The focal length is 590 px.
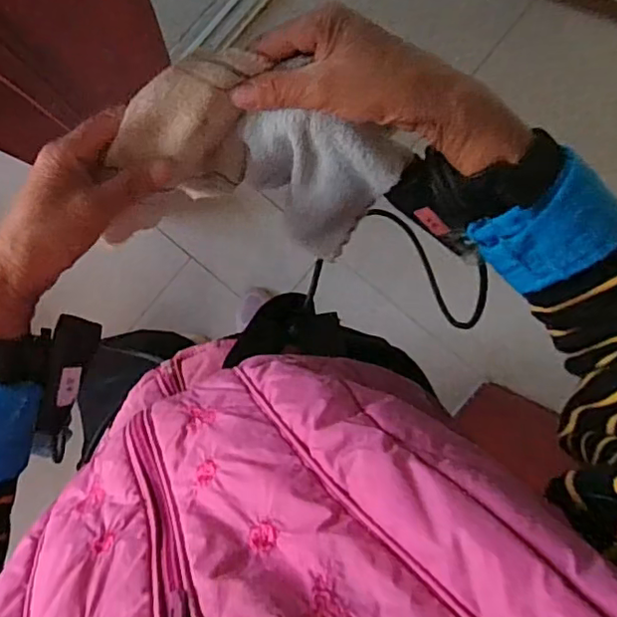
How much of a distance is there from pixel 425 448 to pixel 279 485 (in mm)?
57

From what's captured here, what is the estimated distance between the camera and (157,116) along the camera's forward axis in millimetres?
339

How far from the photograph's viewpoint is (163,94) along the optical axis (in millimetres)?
332

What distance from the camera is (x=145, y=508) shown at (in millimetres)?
270

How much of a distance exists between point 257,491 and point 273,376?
0.07 metres

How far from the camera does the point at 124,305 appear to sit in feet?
4.39

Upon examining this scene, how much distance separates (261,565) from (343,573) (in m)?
0.03

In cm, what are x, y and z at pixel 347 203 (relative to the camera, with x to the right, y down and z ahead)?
(2.5, -6.9, 38.7)

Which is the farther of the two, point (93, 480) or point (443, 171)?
point (443, 171)

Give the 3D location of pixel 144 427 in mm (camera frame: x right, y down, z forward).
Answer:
(-84, 58, 305)

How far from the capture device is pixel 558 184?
1.077 ft

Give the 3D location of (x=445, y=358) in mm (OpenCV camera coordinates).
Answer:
(301, 103, 1440)

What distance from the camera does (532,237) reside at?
0.34m

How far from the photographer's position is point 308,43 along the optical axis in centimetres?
32.2

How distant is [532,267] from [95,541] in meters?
0.26

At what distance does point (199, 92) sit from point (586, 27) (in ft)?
4.76

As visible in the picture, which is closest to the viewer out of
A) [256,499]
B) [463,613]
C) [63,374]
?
[463,613]

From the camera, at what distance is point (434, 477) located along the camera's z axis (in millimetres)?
223

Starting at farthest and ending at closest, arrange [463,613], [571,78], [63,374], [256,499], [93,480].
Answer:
[571,78] > [63,374] > [93,480] > [256,499] > [463,613]

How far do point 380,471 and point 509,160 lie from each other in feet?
0.62

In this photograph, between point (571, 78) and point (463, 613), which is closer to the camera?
point (463, 613)

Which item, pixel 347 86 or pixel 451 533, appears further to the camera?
pixel 347 86

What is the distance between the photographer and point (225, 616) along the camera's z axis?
205 millimetres
